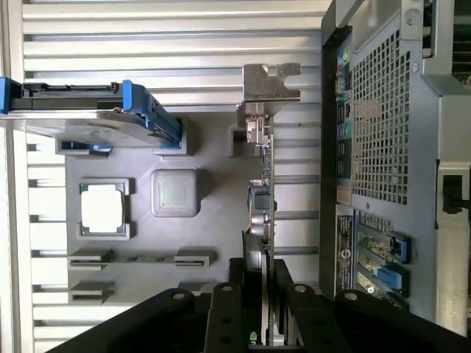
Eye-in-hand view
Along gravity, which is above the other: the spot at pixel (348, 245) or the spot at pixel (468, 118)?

the spot at pixel (468, 118)

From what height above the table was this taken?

32.2 centimeters

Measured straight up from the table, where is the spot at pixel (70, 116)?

15.6 centimeters

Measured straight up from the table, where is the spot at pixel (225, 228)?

0.0 centimeters

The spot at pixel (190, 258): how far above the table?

2.9 centimeters

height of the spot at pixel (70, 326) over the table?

0.0 centimeters

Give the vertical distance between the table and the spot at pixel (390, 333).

23.8 centimeters

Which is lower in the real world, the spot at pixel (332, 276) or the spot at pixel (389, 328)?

the spot at pixel (332, 276)

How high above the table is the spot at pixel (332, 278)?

1.8 centimeters

